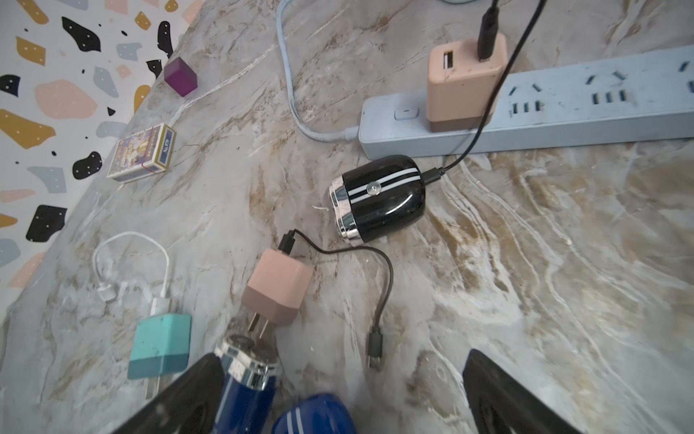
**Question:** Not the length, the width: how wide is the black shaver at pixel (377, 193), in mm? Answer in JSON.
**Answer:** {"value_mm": 66}

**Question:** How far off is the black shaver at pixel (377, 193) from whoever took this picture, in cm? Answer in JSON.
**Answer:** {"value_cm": 17.1}

